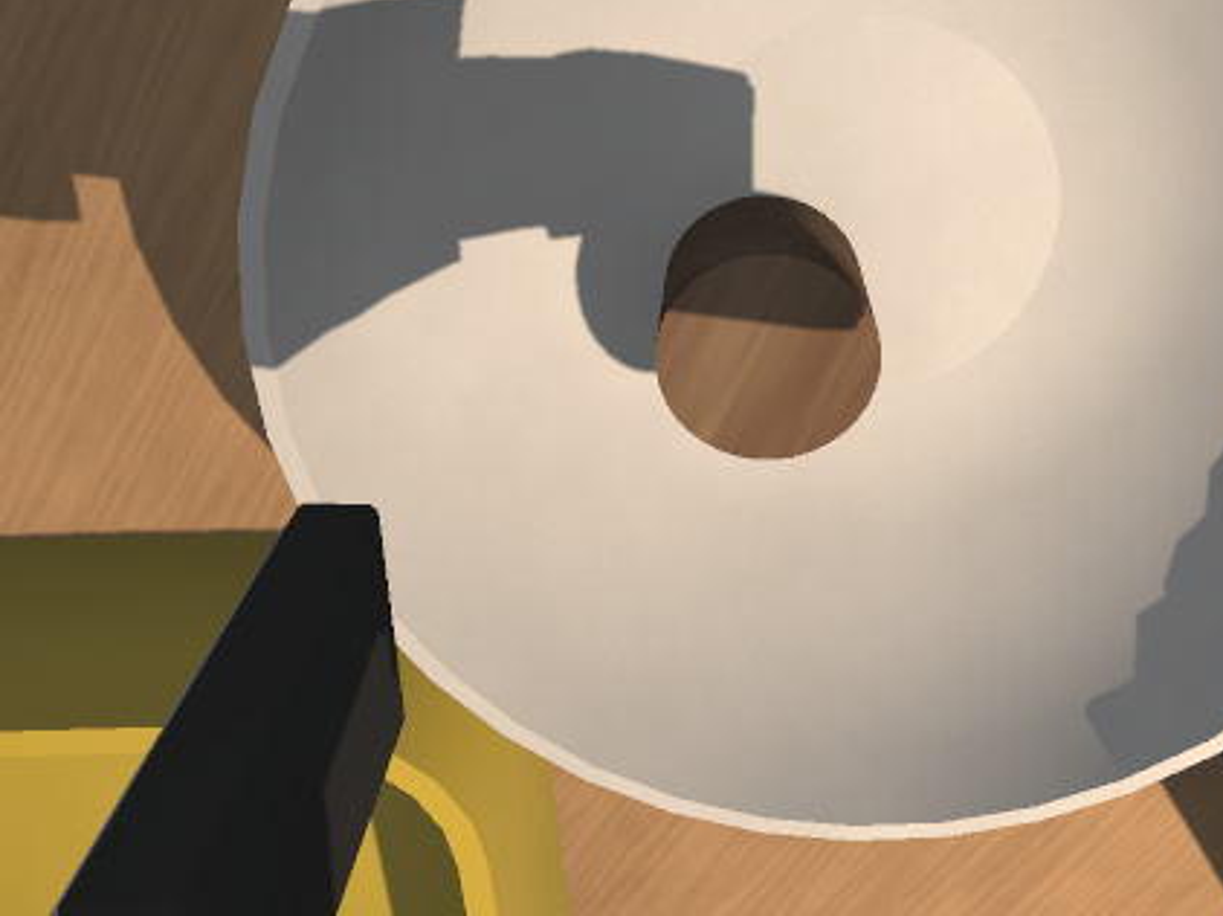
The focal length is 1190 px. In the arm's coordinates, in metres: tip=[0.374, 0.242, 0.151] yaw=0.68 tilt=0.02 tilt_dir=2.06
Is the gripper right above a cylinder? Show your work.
Cylinder: at (766, 331)
Where the gripper would land: (816, 296)
Gap right in the image ~ -0.007 m
Gap up in the image ~ -0.006 m
Image right, in the arm's axes = (cos(yaw), sin(yaw)) = (cos(0.68), sin(0.68)) = (0.778, 0.629)
Image up, in the arm's axes = (-sin(yaw), cos(yaw)) = (-0.629, 0.778)
Move = gap right * image right + gap up * image up = -0.007 * (0.778, 0.629) + (-0.006) * (-0.629, 0.778) = (-0.002, -0.009) m
New position = tip + move = (0.374, 0.242) + (-0.002, -0.009) = (0.372, 0.233) m
Distance to move = sqrt((-0.002)**2 + (-0.009)**2) = 0.009 m
Lined up (within 0.02 m)? 0.009 < 0.02, so yes
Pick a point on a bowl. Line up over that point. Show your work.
Bowl: at (1038, 204)
Where the gripper would land: (816, 296)
Gap right in the image ~ 0.039 m
Gap up in the image ~ 0.006 m
Image right, in the arm's axes = (cos(yaw), sin(yaw)) = (cos(0.68), sin(0.68)) = (0.778, 0.629)
Image up, in the arm's axes = (-sin(yaw), cos(yaw)) = (-0.629, 0.778)
Move = gap right * image right + gap up * image up = 0.039 * (0.778, 0.629) + 0.006 * (-0.629, 0.778) = (0.027, 0.029) m
New position = tip + move = (0.374, 0.242) + (0.027, 0.029) = (0.401, 0.271) m
Distance to move = sqrt(0.027**2 + 0.029**2) = 0.040 m
Lined up before the move (within 0.02 m)? 0.040 >= 0.02, so no
